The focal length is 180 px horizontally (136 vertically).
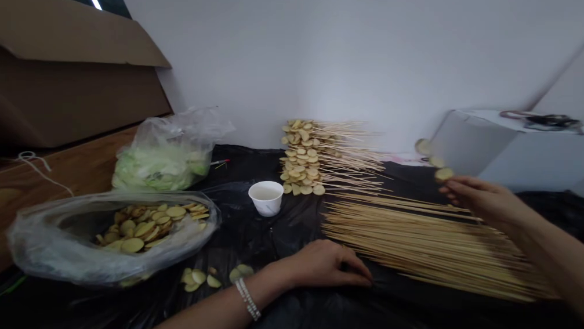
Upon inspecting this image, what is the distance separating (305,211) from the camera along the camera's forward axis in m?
0.42

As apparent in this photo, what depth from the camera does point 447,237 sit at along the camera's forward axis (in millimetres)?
357

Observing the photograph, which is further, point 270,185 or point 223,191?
point 223,191

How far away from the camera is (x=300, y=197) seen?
1.544 ft

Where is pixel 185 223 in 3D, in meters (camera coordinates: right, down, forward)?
(-0.219, 0.160, 0.369)

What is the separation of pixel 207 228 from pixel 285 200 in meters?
0.19

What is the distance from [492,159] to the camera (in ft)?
1.44

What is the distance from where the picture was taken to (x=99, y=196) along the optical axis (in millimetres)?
283

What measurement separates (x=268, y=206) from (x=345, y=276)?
0.19 meters

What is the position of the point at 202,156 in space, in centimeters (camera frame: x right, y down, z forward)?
(-23.6, -3.0, 46.1)

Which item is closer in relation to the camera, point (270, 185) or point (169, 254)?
point (169, 254)

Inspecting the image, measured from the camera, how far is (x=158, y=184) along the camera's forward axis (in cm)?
38.9

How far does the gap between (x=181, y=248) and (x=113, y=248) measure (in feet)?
0.38

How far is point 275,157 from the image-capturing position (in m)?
0.67

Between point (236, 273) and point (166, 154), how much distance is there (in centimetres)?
35.4

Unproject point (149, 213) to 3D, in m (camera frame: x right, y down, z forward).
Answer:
(-0.305, 0.139, 0.376)

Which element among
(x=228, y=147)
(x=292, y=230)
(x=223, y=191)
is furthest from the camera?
(x=228, y=147)

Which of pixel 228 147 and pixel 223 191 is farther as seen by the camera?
pixel 228 147

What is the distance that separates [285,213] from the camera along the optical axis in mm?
418

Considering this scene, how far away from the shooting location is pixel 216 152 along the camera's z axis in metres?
0.69

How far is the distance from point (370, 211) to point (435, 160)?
0.19 meters

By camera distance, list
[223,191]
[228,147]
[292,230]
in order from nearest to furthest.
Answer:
[292,230] → [223,191] → [228,147]

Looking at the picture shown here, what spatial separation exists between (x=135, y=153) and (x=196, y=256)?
29.7 cm
